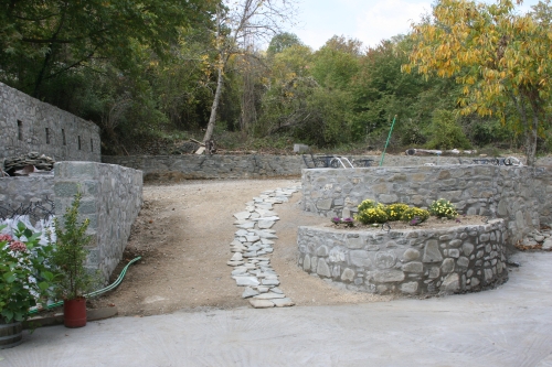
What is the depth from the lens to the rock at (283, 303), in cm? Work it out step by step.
Opposite edges: (273, 303), (293, 301)
Actual span across the view: about 25.5 cm
Span in the image = sqrt((293 - 273)^2 + (303 - 301)^2) = 20 px
Focal length: about 470 px
Depth = focal length * actual span / span in the image = 470 * 25.5 / 20 = 599.2 cm
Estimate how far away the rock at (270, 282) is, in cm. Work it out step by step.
Opposite edges: (261, 281), (279, 282)
Actual span across the view: about 26.1 cm
Span in the image = sqrt((279 - 261)^2 + (282 - 281)^2) = 18 px
Depth = focal length * actual span / span in the image = 470 * 26.1 / 18 = 681.5 cm
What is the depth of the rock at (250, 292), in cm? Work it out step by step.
Opposite edges: (241, 297), (258, 292)
Actual span across the view: about 23.0 cm
Span in the image = sqrt((258 - 241)^2 + (297 - 292)^2) = 18 px
Depth = focal length * actual span / span in the image = 470 * 23.0 / 18 = 600.6 cm
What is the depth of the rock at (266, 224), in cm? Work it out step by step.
Opposite edges: (257, 222), (275, 222)
Actual span across the view: about 34.0 cm
Span in the image = 275 - 257 = 18 px
Depth = focal length * actual span / span in the image = 470 * 34.0 / 18 = 887.8 cm
